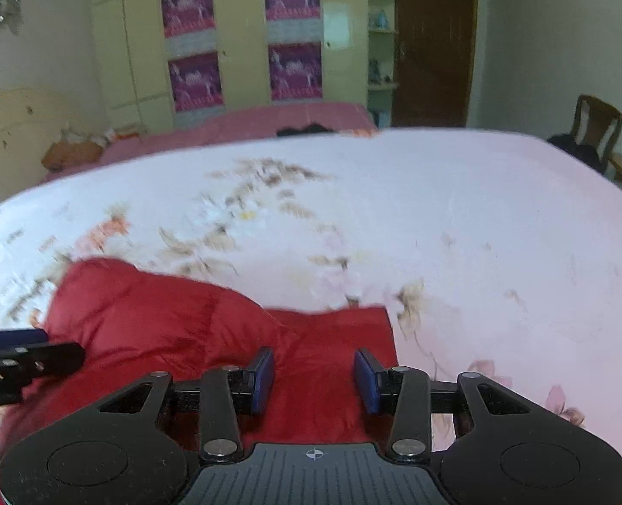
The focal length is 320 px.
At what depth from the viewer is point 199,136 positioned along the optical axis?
1528 millimetres

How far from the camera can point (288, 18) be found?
1851mm

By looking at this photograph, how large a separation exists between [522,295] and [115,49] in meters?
2.76

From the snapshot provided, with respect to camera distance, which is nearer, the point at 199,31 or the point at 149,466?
the point at 149,466

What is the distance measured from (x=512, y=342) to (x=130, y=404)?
259 millimetres

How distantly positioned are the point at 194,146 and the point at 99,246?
1206 mm

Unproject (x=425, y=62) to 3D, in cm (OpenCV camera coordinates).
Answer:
(101.9, -176.9, 244.1)

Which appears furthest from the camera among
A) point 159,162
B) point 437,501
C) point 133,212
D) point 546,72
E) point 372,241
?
point 546,72

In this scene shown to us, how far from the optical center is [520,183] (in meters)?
0.44

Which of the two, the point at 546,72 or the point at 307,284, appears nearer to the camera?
the point at 307,284

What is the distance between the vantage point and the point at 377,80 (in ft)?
7.96

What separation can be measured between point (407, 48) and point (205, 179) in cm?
275.2

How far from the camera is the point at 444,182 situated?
0.43m

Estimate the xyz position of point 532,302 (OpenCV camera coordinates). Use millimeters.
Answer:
(207, 42, 247)

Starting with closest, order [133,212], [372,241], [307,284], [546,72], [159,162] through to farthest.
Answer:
[307,284] → [372,241] → [133,212] → [159,162] → [546,72]

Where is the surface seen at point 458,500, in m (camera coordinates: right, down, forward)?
(0.026, 0.042, 0.039)

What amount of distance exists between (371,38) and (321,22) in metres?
0.62

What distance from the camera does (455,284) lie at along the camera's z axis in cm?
27.2

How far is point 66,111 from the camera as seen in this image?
1.48 metres

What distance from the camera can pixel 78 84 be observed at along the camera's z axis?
1570 mm

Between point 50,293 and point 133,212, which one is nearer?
point 50,293

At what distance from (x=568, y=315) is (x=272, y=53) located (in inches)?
94.25

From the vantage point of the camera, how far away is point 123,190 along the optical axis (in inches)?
18.79
